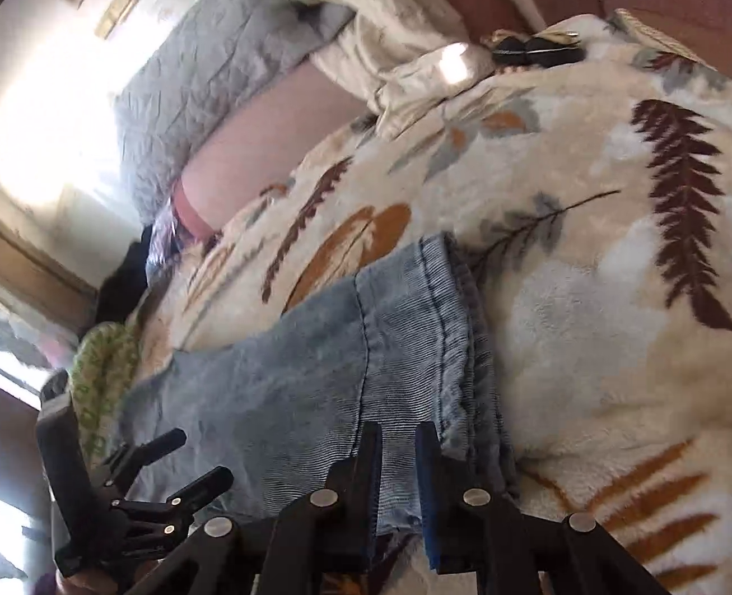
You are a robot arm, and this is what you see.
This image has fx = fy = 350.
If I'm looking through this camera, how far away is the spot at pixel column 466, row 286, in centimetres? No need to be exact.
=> ~19 centimetres
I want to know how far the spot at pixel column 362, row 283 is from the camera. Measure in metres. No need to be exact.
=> ~0.23 metres
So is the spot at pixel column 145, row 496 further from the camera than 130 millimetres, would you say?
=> yes
